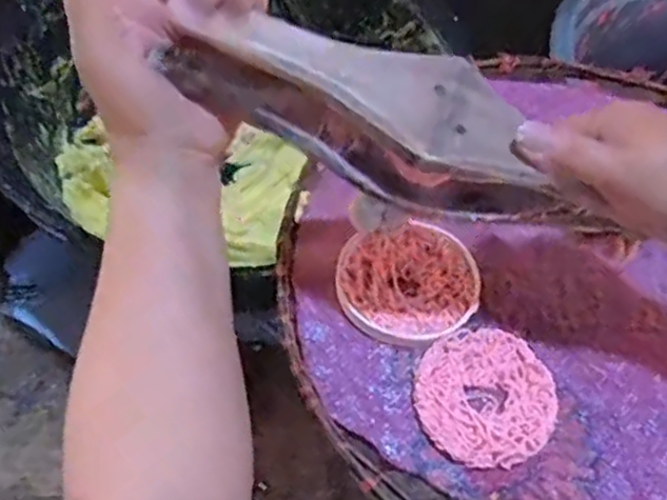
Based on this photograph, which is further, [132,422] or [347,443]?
[347,443]

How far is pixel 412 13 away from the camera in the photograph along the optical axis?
2.269 ft

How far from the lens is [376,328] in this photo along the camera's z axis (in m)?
0.413

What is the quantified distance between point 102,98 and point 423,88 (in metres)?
0.147

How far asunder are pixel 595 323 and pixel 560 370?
0.046 meters

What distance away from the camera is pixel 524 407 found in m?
0.396

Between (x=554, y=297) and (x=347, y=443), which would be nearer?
(x=347, y=443)

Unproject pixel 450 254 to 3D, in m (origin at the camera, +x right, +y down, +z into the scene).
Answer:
(0.074, 0.003, 0.448)

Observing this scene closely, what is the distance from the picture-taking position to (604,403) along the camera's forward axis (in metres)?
0.405

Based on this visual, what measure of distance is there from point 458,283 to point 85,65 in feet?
0.801

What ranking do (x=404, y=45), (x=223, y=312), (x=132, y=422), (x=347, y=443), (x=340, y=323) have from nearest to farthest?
(x=132, y=422), (x=223, y=312), (x=347, y=443), (x=340, y=323), (x=404, y=45)

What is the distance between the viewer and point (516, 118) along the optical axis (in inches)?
13.30

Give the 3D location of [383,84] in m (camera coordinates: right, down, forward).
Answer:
(0.023, -0.076, 0.324)

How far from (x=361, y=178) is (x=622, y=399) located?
0.674 feet

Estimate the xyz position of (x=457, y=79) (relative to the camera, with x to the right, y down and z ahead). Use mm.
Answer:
(59, -81, 334)

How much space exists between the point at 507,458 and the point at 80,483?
0.214 metres

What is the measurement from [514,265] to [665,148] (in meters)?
0.155

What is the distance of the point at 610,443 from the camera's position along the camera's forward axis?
392 millimetres

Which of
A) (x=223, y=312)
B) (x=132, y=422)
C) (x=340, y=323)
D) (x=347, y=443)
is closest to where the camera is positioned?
(x=132, y=422)

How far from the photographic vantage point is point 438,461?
1.249 ft

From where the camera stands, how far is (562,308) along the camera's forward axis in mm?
446

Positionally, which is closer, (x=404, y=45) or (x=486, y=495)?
(x=486, y=495)

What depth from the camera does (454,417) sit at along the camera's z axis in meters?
0.389
